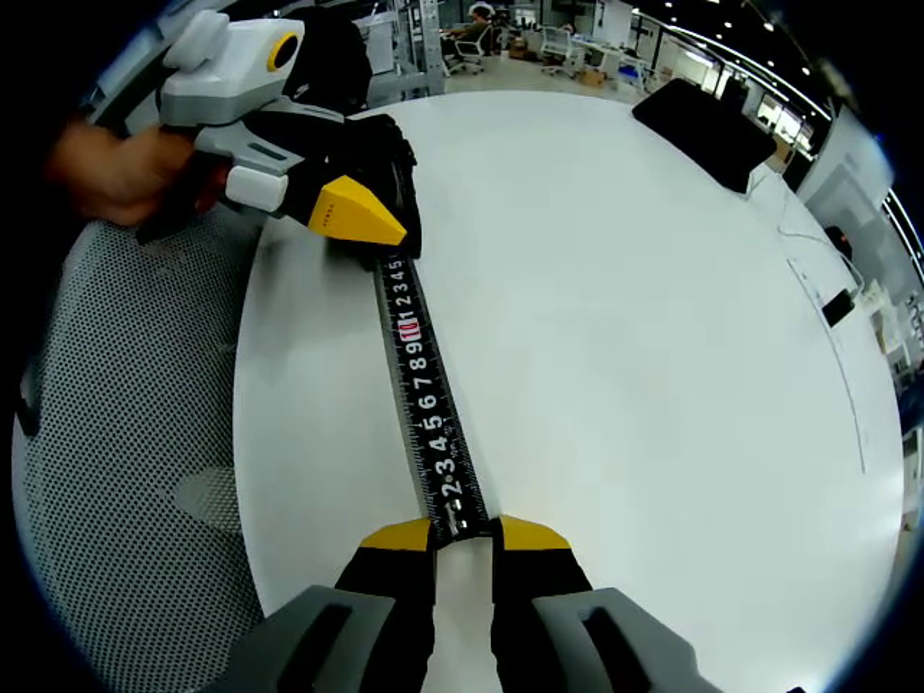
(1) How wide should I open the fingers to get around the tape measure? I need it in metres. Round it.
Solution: 0.02 meters
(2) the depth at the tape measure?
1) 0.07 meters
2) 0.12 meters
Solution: 2
